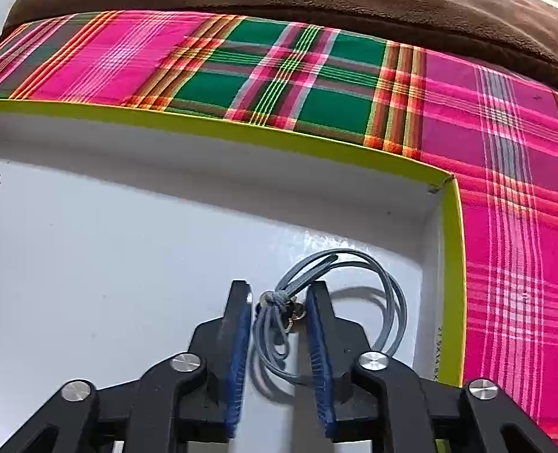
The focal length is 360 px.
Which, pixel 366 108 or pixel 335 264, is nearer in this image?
pixel 335 264

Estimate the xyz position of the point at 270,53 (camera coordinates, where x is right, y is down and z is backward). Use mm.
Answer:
(-6, -116, -225)

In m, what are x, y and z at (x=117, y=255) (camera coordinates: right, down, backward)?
(-0.068, 0.013, -0.143)

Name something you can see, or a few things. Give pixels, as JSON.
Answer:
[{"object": "grey cord necklace", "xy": [281, 297]}]

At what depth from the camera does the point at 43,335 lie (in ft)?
0.401

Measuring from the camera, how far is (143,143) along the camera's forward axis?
15.7 cm

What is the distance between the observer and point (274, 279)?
0.138m

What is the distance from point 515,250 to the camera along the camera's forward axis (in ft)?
0.472

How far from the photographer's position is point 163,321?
12.9cm

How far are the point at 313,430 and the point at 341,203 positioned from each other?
8.9 cm

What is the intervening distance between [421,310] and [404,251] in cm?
2.7

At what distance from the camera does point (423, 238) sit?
141 mm

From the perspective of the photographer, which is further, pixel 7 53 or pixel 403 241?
pixel 7 53

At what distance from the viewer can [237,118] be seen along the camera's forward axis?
0.189 m

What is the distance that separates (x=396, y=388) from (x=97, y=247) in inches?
5.21

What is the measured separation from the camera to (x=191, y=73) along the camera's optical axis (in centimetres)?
21.4

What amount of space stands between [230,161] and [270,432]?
0.353 feet
